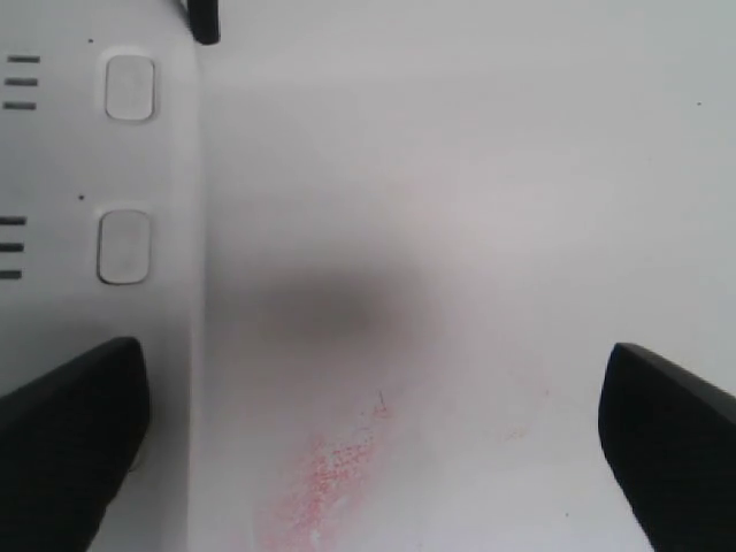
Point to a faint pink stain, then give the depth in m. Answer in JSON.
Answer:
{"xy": [334, 472], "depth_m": 0.162}

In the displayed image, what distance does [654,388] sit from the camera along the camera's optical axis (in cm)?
10.1

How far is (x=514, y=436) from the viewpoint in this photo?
0.571 feet

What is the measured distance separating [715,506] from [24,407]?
4.12 inches

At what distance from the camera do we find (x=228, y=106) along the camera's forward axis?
7.03 inches

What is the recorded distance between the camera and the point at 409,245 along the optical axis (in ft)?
0.593

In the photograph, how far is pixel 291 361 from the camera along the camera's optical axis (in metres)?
0.165

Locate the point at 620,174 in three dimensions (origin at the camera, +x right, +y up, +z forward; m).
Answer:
(0.089, 0.028, 0.201)

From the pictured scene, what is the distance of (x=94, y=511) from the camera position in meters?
0.103

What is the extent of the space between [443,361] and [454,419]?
0.017 metres

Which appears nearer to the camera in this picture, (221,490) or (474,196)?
(221,490)

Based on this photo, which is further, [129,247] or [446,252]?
[446,252]

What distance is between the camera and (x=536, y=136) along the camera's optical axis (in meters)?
0.198

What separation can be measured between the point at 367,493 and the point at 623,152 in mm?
145

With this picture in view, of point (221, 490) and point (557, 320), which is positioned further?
point (557, 320)

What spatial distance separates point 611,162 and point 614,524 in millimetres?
118

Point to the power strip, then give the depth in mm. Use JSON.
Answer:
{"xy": [69, 160], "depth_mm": 139}

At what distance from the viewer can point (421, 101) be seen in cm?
19.3

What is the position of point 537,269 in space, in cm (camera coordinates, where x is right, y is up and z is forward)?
(5.6, -0.6, 18.7)
